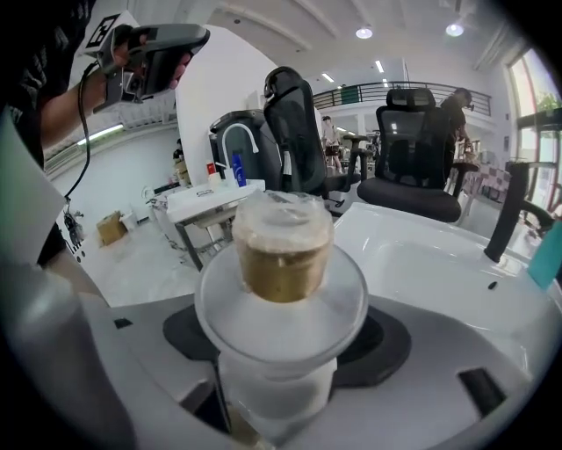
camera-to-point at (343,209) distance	93 cm.
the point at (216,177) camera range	99 cm.
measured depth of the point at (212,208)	54 cm.
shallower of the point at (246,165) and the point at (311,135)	The point at (311,135).
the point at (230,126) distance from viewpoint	62 cm.
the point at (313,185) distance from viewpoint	78 cm.
